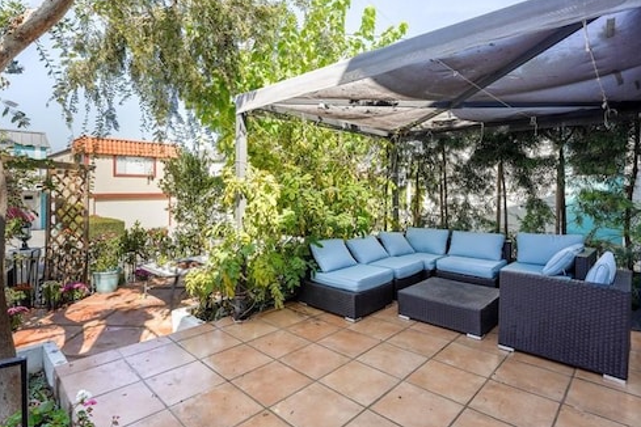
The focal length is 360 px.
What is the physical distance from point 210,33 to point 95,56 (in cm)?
143

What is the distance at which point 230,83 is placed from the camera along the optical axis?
4.68 metres

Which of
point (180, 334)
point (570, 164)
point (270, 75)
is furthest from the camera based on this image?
point (570, 164)

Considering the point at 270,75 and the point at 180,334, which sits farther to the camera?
the point at 270,75

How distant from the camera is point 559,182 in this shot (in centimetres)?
565

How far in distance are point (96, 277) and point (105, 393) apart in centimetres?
399

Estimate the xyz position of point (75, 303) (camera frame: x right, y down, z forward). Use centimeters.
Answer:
(-389, 141, 561)

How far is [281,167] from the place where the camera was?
16.0 feet

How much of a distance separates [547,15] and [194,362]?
12.3 ft

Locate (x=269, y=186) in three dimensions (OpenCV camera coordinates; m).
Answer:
(-0.62, -0.33, 4.24)

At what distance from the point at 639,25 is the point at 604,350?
8.01ft

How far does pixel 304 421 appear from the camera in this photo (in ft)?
8.34

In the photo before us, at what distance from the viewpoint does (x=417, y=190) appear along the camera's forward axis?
7.13 metres

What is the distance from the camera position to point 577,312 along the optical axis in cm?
317

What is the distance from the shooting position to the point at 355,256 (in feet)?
17.1

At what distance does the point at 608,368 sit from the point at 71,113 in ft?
20.4

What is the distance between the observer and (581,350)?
3.18 meters

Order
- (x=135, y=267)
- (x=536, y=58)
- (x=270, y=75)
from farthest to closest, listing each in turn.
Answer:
1. (x=135, y=267)
2. (x=270, y=75)
3. (x=536, y=58)

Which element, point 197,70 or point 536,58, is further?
point 197,70

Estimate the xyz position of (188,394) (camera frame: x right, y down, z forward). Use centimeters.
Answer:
(-104, 140, 283)

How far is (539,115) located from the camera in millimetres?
5322

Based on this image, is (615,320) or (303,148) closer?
(615,320)

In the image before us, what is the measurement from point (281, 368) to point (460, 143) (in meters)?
5.19
